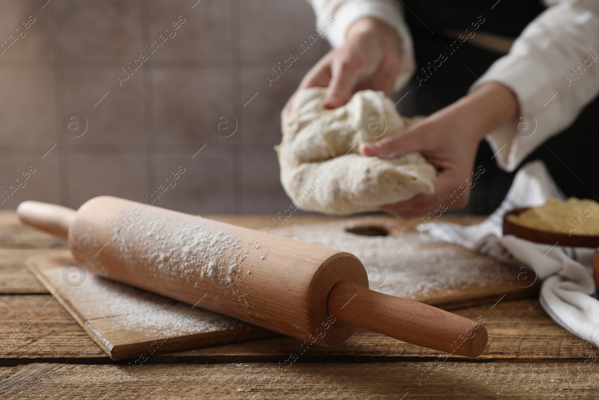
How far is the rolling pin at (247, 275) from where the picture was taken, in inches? approx. 21.3 in
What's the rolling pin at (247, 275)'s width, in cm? approx. 6.7 cm
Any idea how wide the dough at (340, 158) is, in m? approx. 0.147 m
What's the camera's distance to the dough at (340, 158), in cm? approx. 66.7 cm
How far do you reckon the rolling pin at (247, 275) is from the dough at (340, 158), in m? approx. 0.176 m
